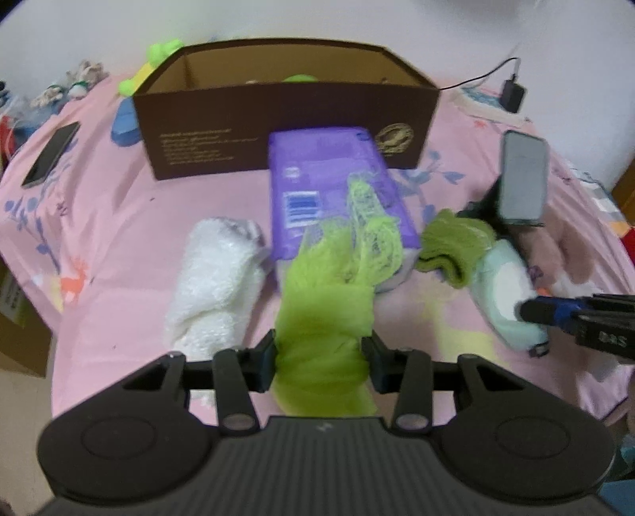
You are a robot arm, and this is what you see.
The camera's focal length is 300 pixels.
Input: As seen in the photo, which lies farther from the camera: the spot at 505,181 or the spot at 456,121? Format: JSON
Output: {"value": "spot at 456,121"}
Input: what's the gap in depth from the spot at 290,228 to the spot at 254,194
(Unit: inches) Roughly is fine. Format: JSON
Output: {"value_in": 4}
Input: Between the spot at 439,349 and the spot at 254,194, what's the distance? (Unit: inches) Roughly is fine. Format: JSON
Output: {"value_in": 9}
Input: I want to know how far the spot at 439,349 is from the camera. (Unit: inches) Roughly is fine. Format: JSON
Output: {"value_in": 8}
